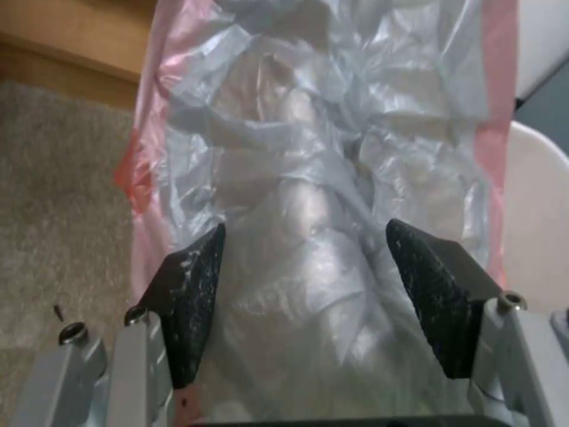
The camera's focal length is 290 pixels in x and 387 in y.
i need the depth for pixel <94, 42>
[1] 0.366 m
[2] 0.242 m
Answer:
1
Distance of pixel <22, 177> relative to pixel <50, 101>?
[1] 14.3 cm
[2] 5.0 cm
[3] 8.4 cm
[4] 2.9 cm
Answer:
3
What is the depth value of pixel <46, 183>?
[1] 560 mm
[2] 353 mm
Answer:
2
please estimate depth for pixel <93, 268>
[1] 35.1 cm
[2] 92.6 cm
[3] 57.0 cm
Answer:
1
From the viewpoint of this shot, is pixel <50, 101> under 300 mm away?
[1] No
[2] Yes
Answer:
1
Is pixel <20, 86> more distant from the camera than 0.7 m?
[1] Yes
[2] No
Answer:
2
